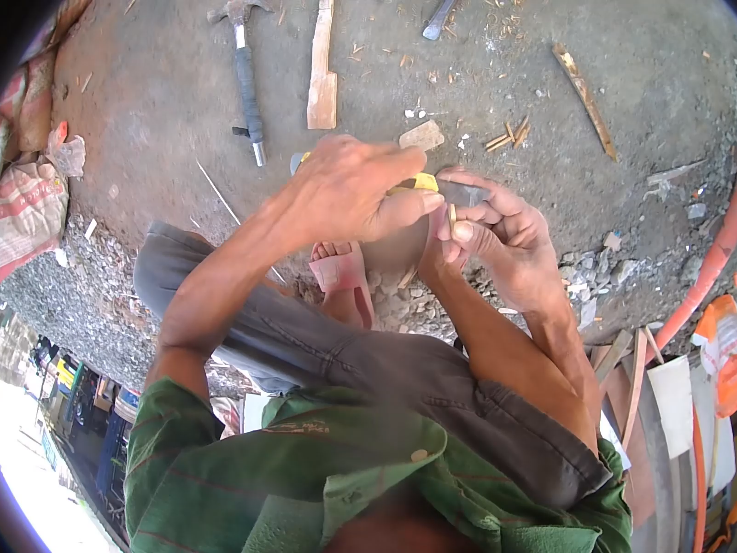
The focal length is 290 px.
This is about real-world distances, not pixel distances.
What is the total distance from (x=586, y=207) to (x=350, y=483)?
0.566 meters

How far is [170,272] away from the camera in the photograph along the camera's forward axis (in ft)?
0.926

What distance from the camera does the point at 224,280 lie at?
0.779 ft

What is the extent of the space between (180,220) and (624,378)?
5.085 feet

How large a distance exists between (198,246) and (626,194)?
736mm

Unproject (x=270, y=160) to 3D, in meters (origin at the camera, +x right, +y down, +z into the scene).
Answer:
(-0.166, -0.193, 0.428)

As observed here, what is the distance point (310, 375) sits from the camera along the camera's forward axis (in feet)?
1.041

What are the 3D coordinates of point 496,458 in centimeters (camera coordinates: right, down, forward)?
(9.6, 14.1, 17.0)

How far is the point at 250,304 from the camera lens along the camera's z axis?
0.329 m

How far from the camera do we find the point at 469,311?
35.7 cm

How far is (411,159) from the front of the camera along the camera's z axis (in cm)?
19.8

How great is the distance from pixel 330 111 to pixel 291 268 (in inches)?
14.42

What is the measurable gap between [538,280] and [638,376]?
3.218ft

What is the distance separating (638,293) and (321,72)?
91.4cm

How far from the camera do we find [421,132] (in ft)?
1.210

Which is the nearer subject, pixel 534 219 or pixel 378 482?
pixel 378 482

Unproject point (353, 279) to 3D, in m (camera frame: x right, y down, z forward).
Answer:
(-0.029, 0.007, 0.555)

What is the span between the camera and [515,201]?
0.622 ft

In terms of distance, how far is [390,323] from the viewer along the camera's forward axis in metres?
0.702
